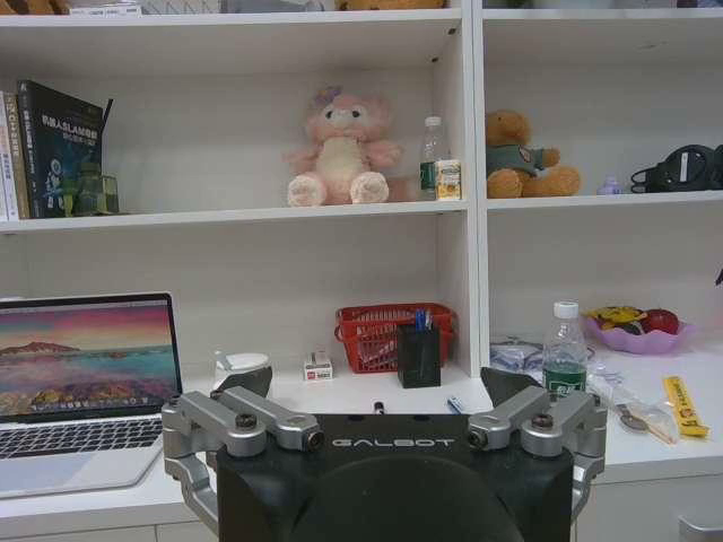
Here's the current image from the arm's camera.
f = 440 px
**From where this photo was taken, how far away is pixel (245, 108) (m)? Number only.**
1.005

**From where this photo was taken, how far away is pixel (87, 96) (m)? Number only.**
0.979

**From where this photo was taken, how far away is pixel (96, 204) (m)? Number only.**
0.881

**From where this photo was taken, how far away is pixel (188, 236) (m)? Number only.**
1.024

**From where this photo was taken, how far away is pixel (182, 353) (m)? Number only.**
1.045

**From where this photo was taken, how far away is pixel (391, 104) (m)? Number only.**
1.026

